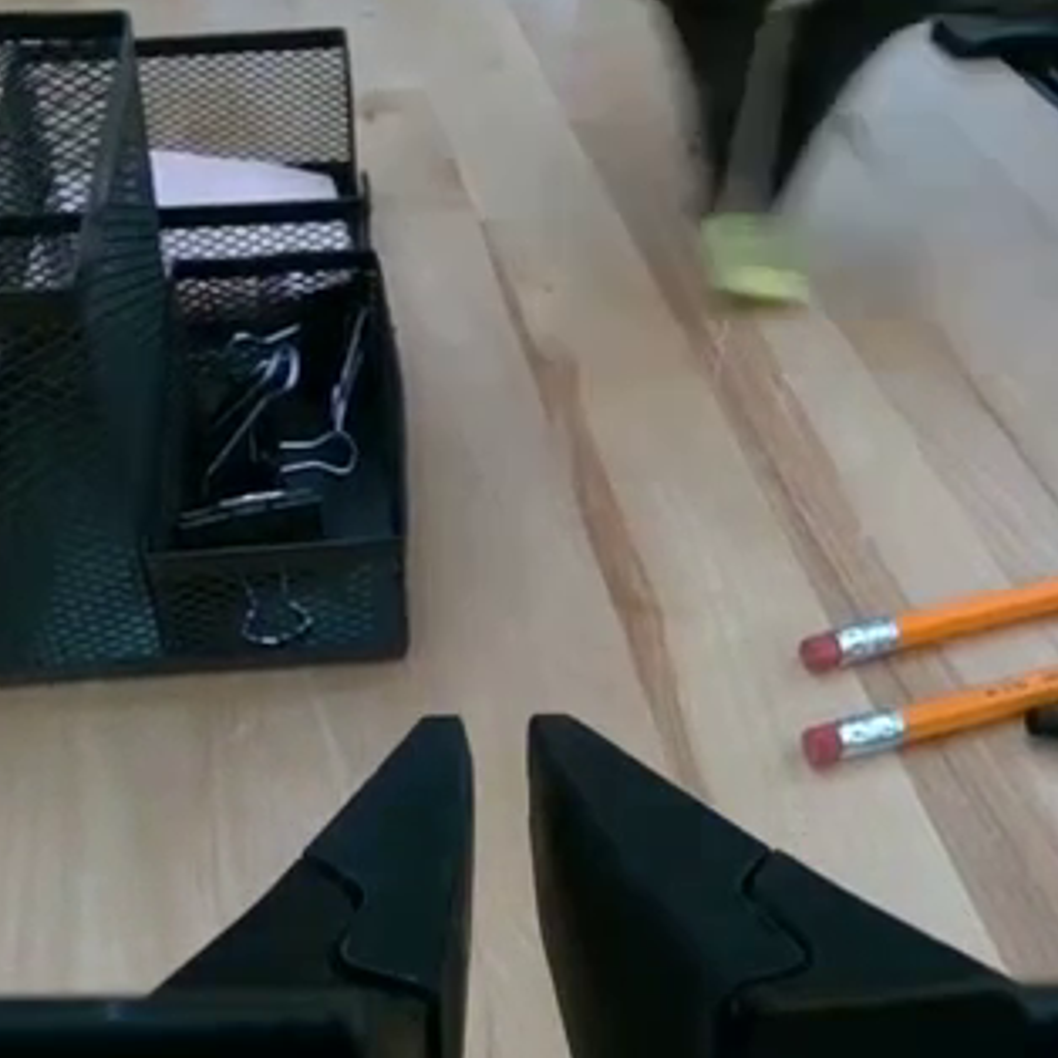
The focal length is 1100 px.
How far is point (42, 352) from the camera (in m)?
0.18
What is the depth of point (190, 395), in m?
0.28
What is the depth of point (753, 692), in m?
0.24
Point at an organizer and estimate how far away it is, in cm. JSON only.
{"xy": [109, 345], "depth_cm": 19.4}
